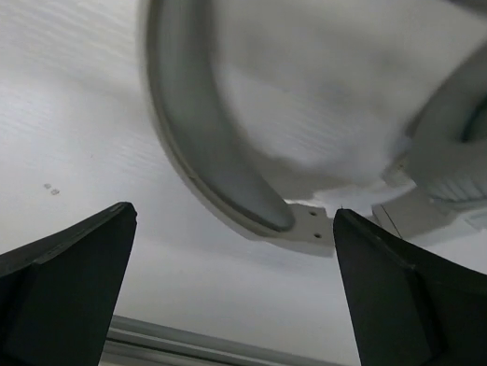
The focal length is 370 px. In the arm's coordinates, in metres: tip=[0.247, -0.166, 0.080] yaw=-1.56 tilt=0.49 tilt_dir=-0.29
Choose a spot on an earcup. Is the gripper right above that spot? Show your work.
Earcup: pixel (478, 149)
Going straight down, the gripper lands at: (219, 157)
Offset right in the picture ≈ 0.107 m
Offset up in the picture ≈ 0.021 m
Picture right, in the arm's axes = (cos(yaw), sin(yaw)) = (cos(-1.56), sin(-1.56)) = (0.011, -1.000)
Picture up, in the arm's axes = (-sin(yaw), cos(yaw)) = (1.000, 0.011)
Move = offset right × picture right + offset up × picture up = 0.107 × (0.011, -1.000) + 0.021 × (1.000, 0.011) = (0.022, -0.107) m
New position = tip + move = (0.247, -0.166) + (0.022, -0.107) = (0.269, -0.273) m
Length of the move = √(0.022² + (-0.107)²) = 0.109 m
Lined up (within 0.02 m)? 0.109 ≥ 0.02, so no
